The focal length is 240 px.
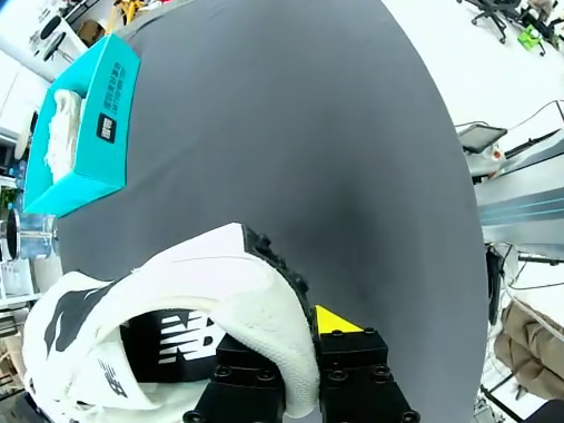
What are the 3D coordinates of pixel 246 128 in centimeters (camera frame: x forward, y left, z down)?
(38.2, 6.2, -14.1)

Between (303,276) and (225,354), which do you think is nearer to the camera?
(225,354)

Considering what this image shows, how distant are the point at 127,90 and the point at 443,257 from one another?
0.732m

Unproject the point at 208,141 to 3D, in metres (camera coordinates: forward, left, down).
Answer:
(0.387, 0.130, -0.122)

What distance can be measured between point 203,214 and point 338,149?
24.4 centimetres

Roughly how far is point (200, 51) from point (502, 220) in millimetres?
926

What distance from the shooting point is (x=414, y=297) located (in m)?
0.323

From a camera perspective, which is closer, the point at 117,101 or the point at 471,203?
the point at 471,203

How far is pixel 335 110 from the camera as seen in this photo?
369mm

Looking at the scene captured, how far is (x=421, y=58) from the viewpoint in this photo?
0.363 m

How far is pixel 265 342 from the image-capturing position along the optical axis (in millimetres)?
72

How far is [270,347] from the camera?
0.236ft

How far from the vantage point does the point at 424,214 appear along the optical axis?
335 millimetres

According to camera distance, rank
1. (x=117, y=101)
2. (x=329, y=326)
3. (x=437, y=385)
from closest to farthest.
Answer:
(x=329, y=326), (x=437, y=385), (x=117, y=101)

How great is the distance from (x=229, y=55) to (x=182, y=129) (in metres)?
0.190

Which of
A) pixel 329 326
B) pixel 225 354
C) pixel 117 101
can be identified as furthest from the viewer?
pixel 117 101

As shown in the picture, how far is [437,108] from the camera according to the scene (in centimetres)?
34.9

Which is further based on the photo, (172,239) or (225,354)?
(172,239)

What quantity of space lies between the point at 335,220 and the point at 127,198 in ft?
1.300

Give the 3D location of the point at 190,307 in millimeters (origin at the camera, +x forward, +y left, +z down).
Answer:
(80, 35, 36)

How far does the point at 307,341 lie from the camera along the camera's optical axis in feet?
0.262

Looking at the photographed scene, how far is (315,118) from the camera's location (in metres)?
0.371

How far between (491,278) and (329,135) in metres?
0.805
